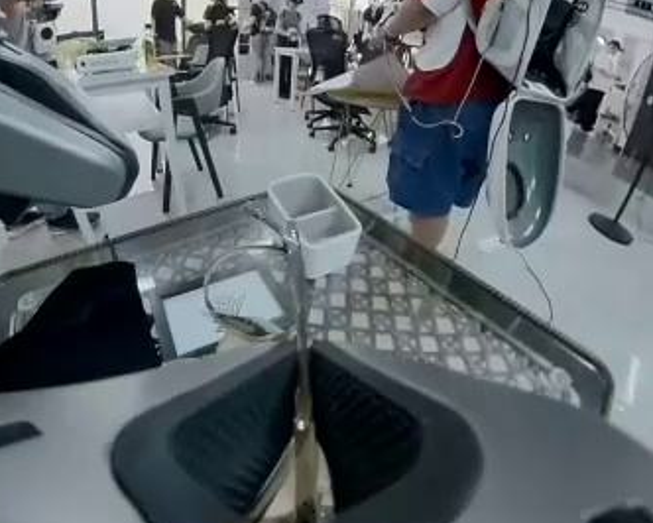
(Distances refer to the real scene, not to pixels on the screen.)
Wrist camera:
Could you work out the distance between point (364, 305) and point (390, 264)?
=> 9.3cm
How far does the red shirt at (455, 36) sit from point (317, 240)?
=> 70.9cm
